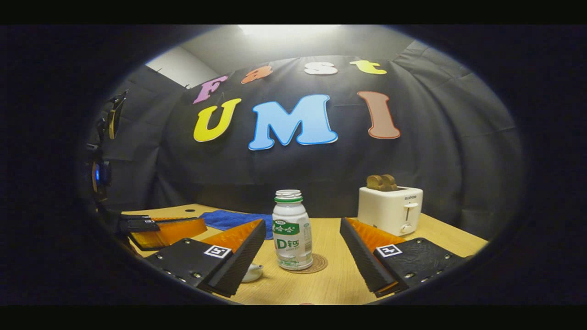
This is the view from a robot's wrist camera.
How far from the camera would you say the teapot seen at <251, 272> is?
Approx. 0.177 m.

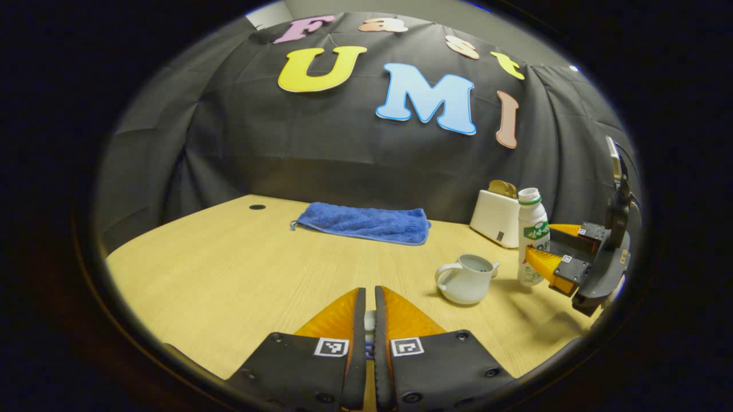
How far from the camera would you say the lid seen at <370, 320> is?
Approx. 0.083 m.

